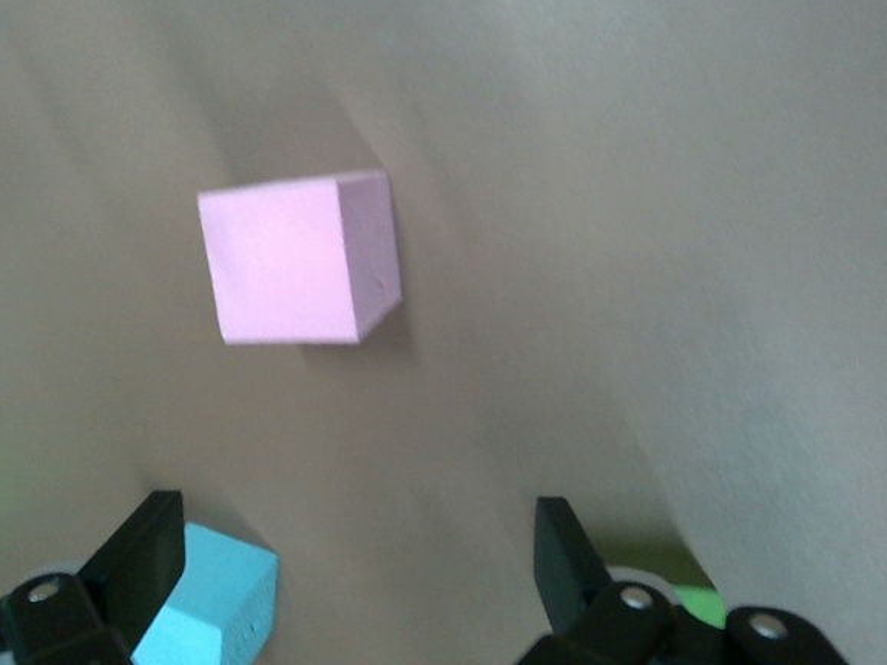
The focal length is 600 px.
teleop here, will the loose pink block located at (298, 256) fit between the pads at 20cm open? yes
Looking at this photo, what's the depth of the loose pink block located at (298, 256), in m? 0.227m
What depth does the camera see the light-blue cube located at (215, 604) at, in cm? 30.8cm
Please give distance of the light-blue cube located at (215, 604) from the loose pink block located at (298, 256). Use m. 0.201m
